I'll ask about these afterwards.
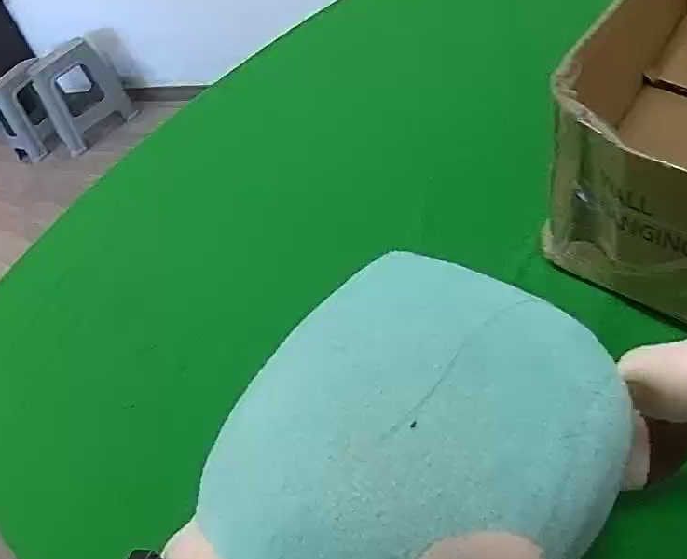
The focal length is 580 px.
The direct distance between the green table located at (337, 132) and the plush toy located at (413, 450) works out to 30.3 centimetres.
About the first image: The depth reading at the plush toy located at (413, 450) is 8.9 centimetres.
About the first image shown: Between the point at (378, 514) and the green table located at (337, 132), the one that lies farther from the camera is the green table located at (337, 132).
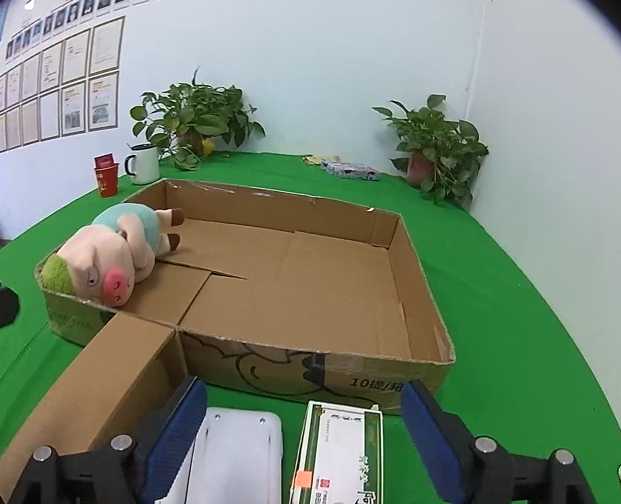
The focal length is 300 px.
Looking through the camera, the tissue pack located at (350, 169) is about 101.0 centimetres away.
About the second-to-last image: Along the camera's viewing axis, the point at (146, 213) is 37.0 centimetres out.
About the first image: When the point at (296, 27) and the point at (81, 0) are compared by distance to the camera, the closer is the point at (296, 27).
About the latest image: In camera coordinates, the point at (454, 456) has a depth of 6.0 centimetres.
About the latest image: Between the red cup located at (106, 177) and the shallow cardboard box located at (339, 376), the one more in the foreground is the shallow cardboard box.
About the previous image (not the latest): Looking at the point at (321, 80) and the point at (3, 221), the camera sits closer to the point at (321, 80).
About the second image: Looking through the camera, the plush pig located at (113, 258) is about 26.5 centimetres away.
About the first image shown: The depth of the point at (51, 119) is 241.1 centimetres.
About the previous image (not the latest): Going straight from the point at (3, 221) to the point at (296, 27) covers 230.3 centimetres.
